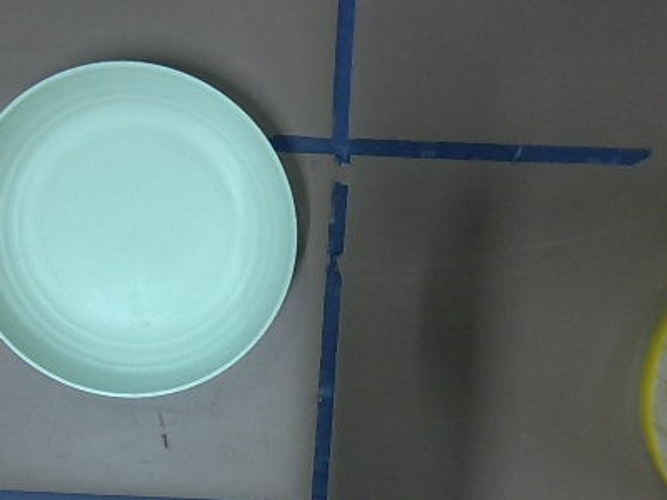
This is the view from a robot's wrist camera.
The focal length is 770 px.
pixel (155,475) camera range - 19.6 in.
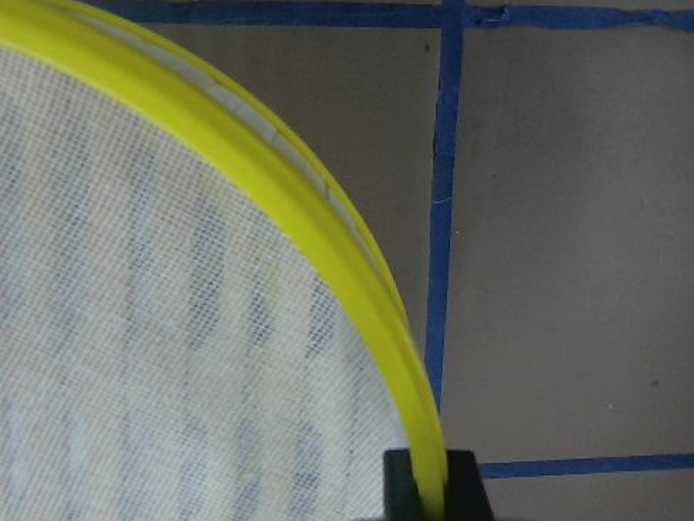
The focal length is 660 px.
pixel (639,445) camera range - 14.3 in.
